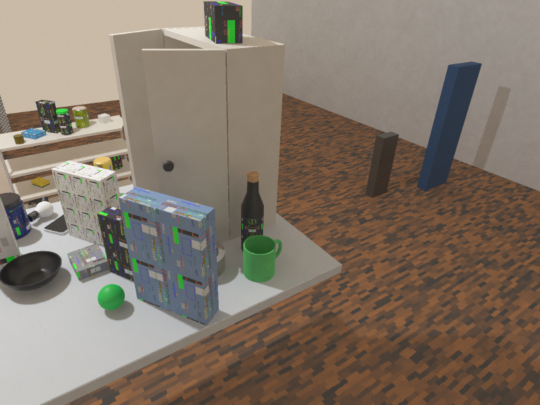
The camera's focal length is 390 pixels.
[request] From where this photo was taken, how far away is the mug at (262,262)? Reply in plain English.
[reply] Maybe 36.9 in.
[request] From where this photo was taken, how far away is the bowl at (31,271)? Reply in plain English.
[reply] Maybe 38.0 in.
[request] From where this photo was taken, how far away is the bulb at (41,211)? Reply in plain English.
[reply] Maybe 45.2 in.
[request] From where this photo was taken, how far away is the box at (85,197)? Reply in plain English.
[reply] Maybe 39.5 in.
[request] From where this photo was taken, how far away is pixel (100,265)? Reply in plain English.
[reply] Maybe 38.0 in.
[request] From where this photo was taken, how far away is pixel (232,211)? Reply in plain English.
[reply] Maybe 42.2 in.
[request] Distance between the mug at (262,262) and the bowl at (31,271) please
Reply in plain English.
[reply] Just about 22.6 in.
[request] what depth is pixel (206,316) at
Reply in plain English.
[reply] 32.6 in, roughly.
